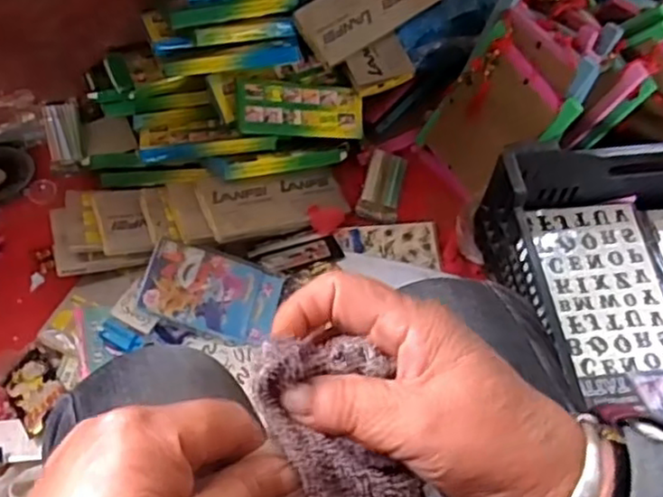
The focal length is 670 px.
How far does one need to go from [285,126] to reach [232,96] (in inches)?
3.27

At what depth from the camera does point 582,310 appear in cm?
83.4

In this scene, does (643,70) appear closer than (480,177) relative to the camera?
Yes

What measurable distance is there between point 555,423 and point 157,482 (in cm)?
14.0

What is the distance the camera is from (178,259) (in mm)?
827

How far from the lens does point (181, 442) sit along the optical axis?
211mm

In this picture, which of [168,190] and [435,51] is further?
[435,51]

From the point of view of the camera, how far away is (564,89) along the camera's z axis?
0.808 metres

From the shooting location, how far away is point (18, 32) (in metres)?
0.855

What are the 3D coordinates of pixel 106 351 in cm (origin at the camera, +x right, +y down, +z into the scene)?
(-27.6, 12.5, 80.5)

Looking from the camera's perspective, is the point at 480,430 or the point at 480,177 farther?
the point at 480,177

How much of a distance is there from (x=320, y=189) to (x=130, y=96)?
29.8cm

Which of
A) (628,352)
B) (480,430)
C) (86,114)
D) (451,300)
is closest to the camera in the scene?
(480,430)

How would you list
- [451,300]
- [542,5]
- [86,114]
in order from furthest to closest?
1. [86,114]
2. [542,5]
3. [451,300]

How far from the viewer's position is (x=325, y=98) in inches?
36.26

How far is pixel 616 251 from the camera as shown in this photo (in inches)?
34.30

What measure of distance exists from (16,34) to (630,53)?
78.1 centimetres

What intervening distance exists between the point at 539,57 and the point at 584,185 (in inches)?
7.00

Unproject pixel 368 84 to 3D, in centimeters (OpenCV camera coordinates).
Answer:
(5.0, -22.6, 92.2)

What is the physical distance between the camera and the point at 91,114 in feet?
3.374

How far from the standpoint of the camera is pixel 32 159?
3.246 ft

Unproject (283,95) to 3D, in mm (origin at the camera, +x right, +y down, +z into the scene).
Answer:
(-66, -207, 898)

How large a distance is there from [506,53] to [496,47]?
0.66 inches
